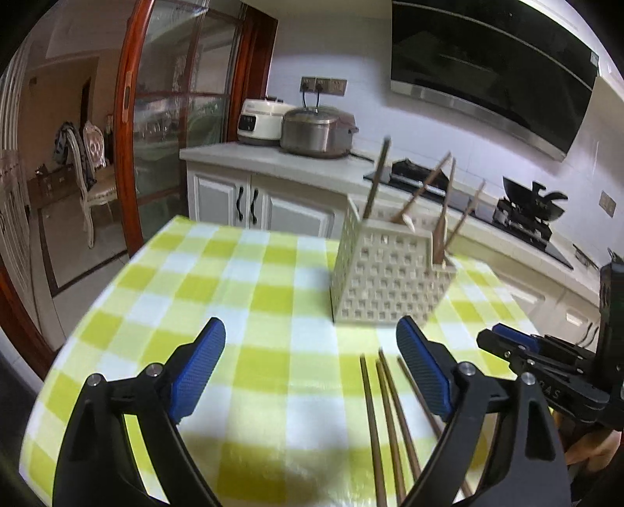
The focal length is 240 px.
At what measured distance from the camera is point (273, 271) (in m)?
0.388

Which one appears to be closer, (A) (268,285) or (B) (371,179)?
(A) (268,285)

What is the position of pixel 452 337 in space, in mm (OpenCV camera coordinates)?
(216, 124, 306)

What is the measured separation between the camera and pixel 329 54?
36.54 inches

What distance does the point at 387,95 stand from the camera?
0.928 metres

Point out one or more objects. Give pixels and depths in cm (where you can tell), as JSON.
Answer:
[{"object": "chair", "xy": [101, 189]}, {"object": "kitchen counter", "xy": [272, 164], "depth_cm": 69.7}, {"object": "wok", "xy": [534, 203]}, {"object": "yellow-green checked tablecloth", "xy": [242, 296], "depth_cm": 32.8}, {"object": "white perforated basket", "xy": [385, 281], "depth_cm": 27.0}]

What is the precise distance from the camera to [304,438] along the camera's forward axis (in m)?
0.175

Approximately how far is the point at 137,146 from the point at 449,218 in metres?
1.195

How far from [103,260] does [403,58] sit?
2254 mm

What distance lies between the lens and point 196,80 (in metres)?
0.878

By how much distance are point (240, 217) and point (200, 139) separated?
2.144 ft

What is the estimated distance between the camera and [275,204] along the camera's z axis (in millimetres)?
786

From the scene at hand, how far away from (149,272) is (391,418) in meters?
0.396

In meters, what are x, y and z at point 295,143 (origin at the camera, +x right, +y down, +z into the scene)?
(-0.059, -0.431, 0.848)

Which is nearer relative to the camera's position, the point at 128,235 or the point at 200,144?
the point at 128,235

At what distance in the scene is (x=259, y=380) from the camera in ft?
0.731

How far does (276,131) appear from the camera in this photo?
0.970m

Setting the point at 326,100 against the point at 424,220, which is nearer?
the point at 424,220
